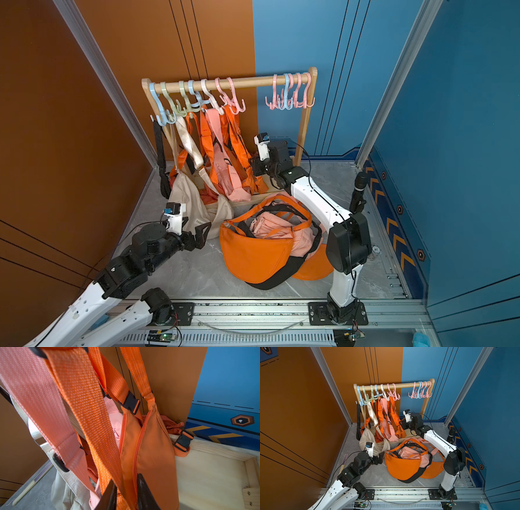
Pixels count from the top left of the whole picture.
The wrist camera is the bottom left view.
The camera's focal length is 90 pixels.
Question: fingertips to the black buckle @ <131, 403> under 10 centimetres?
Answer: no

